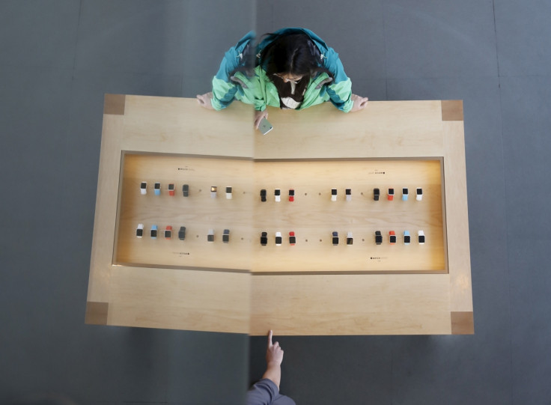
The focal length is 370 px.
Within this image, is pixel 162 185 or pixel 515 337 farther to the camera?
pixel 515 337

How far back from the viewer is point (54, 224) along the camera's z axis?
0.33 m

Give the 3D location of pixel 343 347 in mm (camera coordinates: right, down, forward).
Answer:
(478, 1025, 2629)

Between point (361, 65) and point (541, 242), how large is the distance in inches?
72.6

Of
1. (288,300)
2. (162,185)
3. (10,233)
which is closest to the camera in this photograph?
(10,233)

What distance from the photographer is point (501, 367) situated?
260cm

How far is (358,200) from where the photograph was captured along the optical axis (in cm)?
211

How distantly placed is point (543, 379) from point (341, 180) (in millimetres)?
2080

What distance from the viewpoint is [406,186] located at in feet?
6.94

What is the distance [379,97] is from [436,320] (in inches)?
64.0

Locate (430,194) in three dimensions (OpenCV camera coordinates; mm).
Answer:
(883, -47, 2117)

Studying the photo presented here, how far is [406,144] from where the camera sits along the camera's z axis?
202 cm

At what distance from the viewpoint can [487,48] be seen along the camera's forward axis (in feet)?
9.27

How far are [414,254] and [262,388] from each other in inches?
42.9

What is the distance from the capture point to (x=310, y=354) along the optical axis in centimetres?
262

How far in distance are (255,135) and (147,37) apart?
156 cm

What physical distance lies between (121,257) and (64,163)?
342 mm

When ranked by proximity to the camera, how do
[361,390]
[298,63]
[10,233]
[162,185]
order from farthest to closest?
1. [361,390]
2. [298,63]
3. [162,185]
4. [10,233]

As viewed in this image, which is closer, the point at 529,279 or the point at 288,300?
the point at 288,300

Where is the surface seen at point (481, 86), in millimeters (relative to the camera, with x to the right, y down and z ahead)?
(1548, -874, 2805)

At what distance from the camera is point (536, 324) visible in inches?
104

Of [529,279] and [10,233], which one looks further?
[529,279]

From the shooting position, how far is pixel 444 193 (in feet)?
6.61
